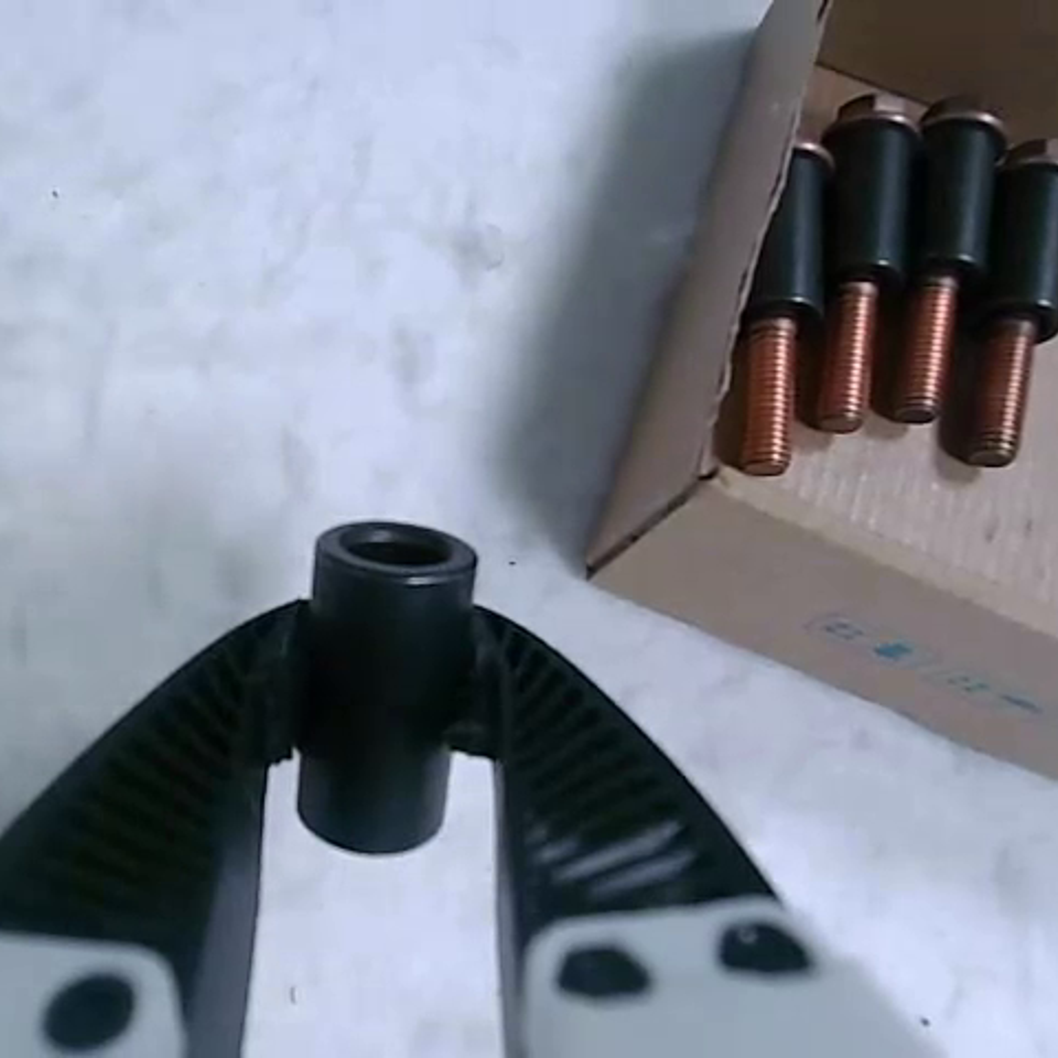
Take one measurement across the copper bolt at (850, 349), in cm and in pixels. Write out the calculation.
True span ≈ 3.2 cm
Endpoints: (837, 432), (862, 280)
Span in the image = sqrt((862 - 837)^2 + (432 - 280)^2) = 154 px
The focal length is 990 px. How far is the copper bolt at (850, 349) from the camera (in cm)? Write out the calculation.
Distance from the camera = focal length * true span / span in the image = 990 * 3.2 / 154 = 20.6 cm
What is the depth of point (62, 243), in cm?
20.3
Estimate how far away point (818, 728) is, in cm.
18.4
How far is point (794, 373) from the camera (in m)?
0.20
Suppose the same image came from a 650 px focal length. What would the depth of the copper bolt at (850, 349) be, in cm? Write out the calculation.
Distance from the camera = focal length * true span / span in the image = 650 * 3.2 / 154 = 13.5 cm
